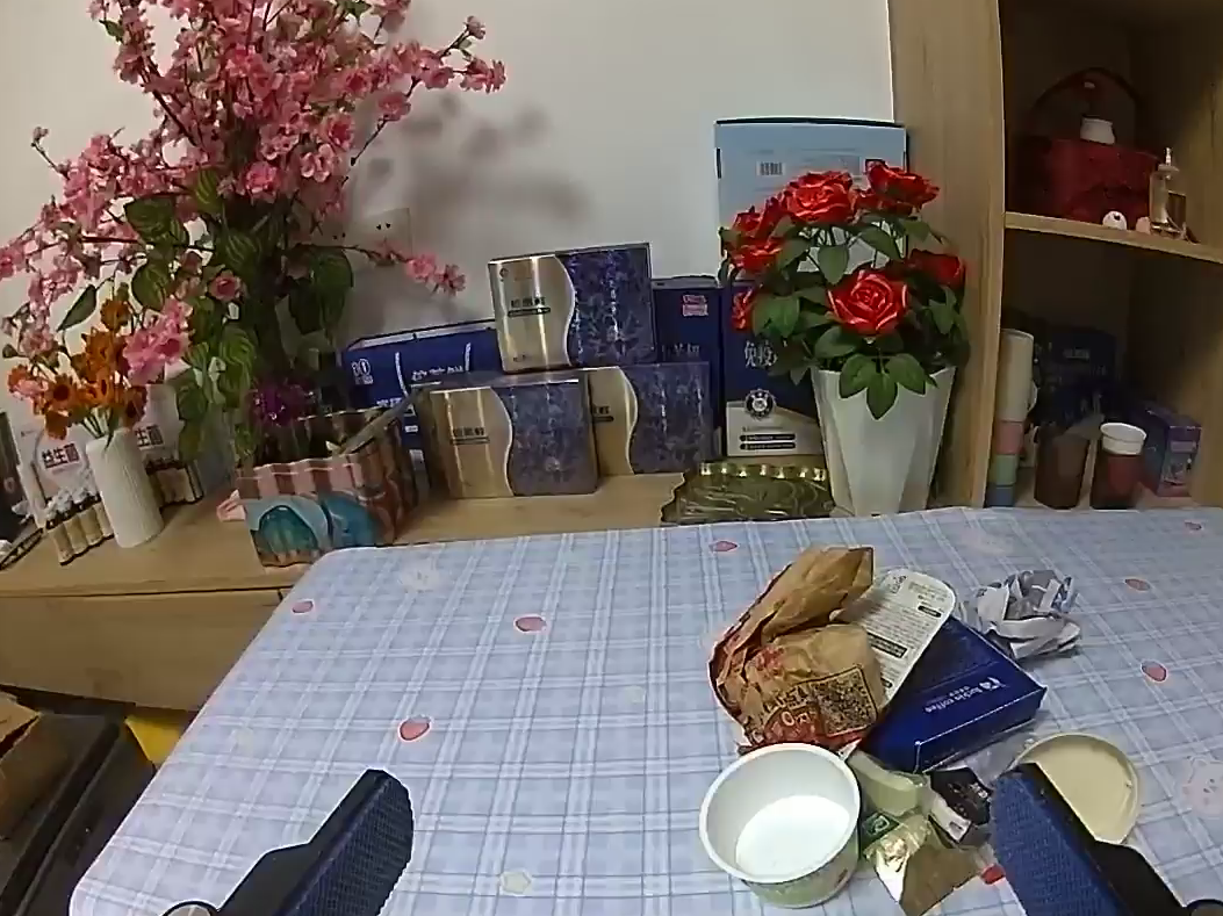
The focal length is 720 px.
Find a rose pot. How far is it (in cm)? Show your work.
Position in the image: (885, 459)
Opposite edges: (823, 442), (941, 440)
Size in the image = √((941 − 823)² + (442 − 440)²) = 118 px
Physical size ≈ 14.1 cm
Distance from the camera = focal length × physical size ÷ size in the image = 720 × 14.1 ÷ 118 = 86.0 cm
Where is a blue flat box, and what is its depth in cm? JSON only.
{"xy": [956, 695], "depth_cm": 45.6}
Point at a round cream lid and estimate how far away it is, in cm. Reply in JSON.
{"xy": [1090, 783], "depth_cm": 36.7}
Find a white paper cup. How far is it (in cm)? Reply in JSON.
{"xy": [793, 829], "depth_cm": 38.1}
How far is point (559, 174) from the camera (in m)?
0.954
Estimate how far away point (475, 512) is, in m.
0.948
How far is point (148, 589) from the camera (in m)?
0.843
